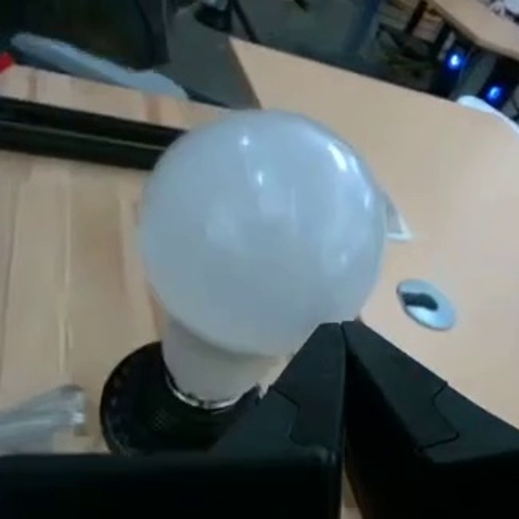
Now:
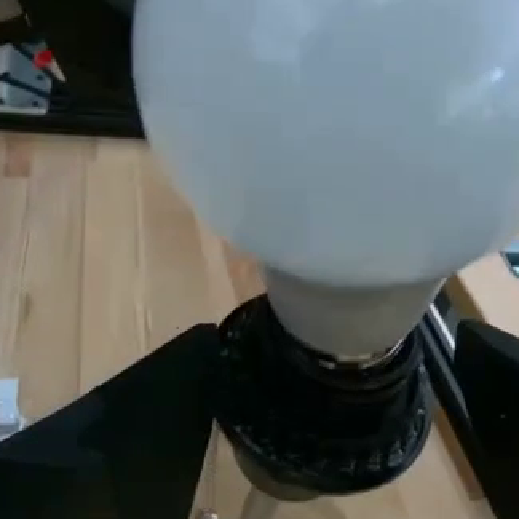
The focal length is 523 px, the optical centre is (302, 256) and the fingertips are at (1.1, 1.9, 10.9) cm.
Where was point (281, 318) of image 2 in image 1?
[167, 363]
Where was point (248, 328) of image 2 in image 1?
[141, 367]
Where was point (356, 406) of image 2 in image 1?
[202, 432]
